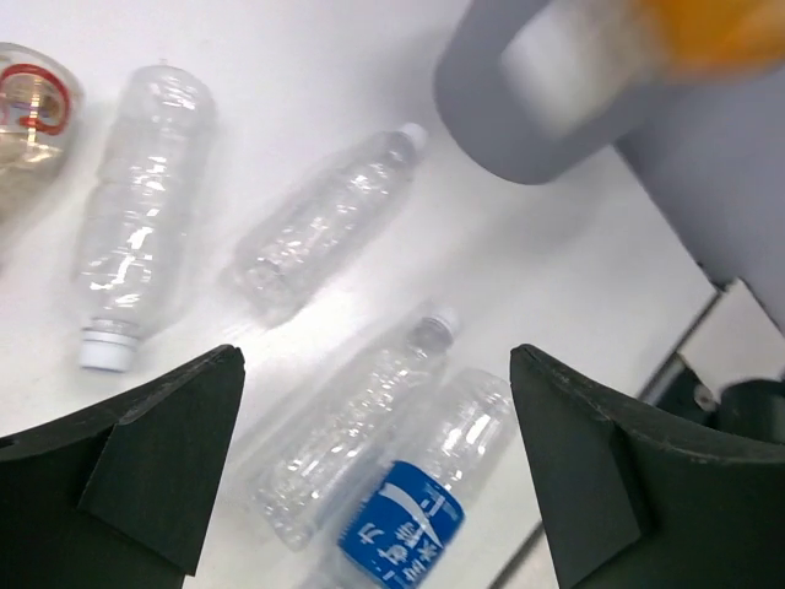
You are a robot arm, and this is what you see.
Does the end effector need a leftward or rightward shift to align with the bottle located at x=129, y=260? Relative to the end effector, the bottle located at x=129, y=260 falls on the left.
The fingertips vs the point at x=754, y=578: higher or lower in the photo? In the photo, the fingertips appear higher than the point at x=754, y=578.
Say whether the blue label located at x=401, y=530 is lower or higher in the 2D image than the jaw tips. In the 2D image, the blue label located at x=401, y=530 appears lower than the jaw tips.
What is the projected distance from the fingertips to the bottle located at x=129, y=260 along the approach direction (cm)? The forward offset of the bottle located at x=129, y=260 from the gripper's fingertips along the gripper's pointing direction is 13.4 cm.
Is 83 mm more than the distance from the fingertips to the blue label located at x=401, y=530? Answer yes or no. no
